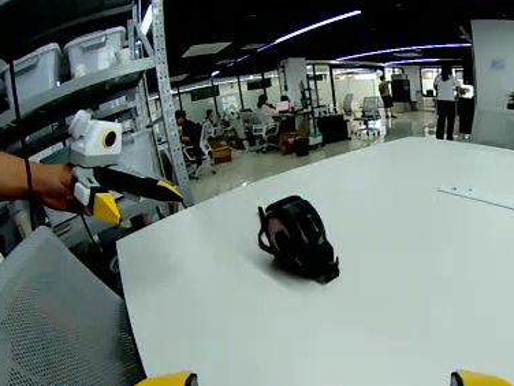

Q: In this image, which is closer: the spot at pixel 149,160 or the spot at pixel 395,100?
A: the spot at pixel 149,160
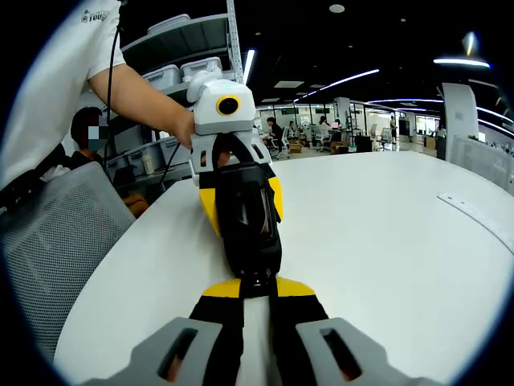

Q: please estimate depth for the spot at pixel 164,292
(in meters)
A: 0.12 metres
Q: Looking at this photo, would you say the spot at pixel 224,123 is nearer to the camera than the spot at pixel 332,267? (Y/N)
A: N
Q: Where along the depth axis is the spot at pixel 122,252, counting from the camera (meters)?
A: 0.18 metres
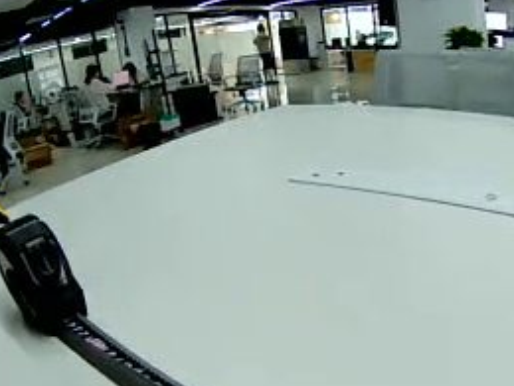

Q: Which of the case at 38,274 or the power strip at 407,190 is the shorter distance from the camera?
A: the case
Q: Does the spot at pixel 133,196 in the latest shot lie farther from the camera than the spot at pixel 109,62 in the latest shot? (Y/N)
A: N
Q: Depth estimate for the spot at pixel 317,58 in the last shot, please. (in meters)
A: 5.55 metres
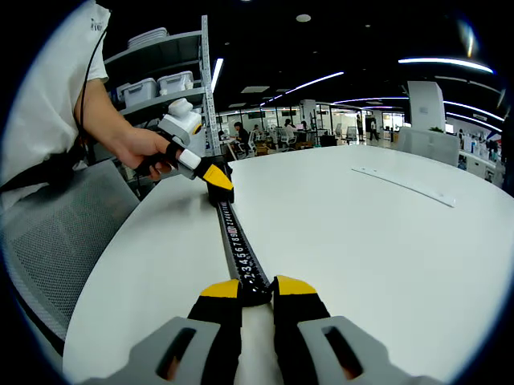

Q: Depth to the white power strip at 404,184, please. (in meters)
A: 0.27 metres
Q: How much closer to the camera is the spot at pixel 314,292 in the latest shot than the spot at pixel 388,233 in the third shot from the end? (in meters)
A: 0.07 metres
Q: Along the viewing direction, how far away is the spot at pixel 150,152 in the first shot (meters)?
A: 1.28 metres
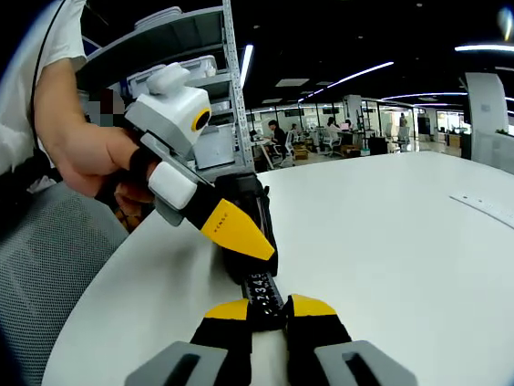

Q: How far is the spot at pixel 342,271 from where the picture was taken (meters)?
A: 0.14 metres
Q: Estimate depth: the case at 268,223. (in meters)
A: 0.16 metres
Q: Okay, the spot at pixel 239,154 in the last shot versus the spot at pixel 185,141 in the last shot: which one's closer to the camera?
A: the spot at pixel 185,141 in the last shot
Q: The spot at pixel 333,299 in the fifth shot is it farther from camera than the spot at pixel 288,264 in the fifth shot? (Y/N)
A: N
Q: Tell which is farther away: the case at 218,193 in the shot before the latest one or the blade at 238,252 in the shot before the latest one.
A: the case
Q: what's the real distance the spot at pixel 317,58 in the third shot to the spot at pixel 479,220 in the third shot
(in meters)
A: 5.55 metres
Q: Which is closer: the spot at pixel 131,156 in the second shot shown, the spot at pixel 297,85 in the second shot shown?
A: the spot at pixel 131,156 in the second shot shown
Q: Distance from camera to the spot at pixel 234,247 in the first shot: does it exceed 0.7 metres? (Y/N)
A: N
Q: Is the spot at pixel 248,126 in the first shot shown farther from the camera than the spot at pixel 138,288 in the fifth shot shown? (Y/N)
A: Y
